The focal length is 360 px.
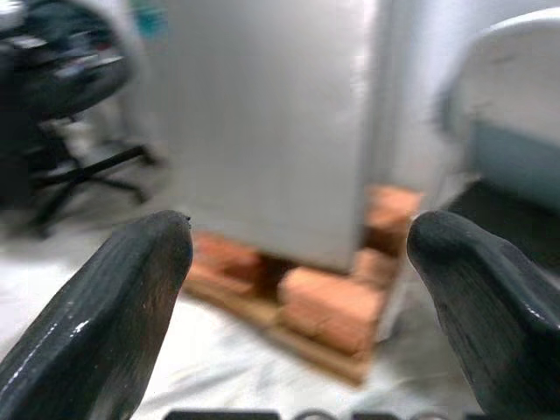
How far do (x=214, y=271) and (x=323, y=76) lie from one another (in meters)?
0.68

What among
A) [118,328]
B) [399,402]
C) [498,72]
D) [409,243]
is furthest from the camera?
[399,402]

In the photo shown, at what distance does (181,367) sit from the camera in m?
0.88

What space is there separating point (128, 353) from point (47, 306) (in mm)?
16

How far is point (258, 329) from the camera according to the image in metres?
0.94

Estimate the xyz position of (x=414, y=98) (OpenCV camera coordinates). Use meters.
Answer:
(0.340, -0.290, 0.917)

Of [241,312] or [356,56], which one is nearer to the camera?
[356,56]

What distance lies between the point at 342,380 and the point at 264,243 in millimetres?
365

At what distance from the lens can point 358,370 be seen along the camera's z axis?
0.79m

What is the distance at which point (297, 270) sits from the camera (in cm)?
84.8

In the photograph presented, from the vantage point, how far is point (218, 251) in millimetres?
1017

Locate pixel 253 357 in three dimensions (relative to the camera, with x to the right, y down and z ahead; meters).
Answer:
(-0.074, 0.366, 0.887)

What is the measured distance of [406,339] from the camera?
34.97 inches

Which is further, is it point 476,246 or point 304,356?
point 304,356

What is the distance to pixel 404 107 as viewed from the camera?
939mm

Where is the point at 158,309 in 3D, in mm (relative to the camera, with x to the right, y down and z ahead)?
(-27, 22, 79)

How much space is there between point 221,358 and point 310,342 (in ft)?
0.76

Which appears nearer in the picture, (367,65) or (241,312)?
(367,65)

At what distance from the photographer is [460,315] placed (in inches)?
3.11

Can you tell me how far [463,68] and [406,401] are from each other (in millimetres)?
689

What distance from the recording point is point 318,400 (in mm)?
802

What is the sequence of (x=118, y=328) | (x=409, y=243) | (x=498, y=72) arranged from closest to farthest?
(x=118, y=328)
(x=409, y=243)
(x=498, y=72)

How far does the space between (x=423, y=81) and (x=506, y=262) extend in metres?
0.94
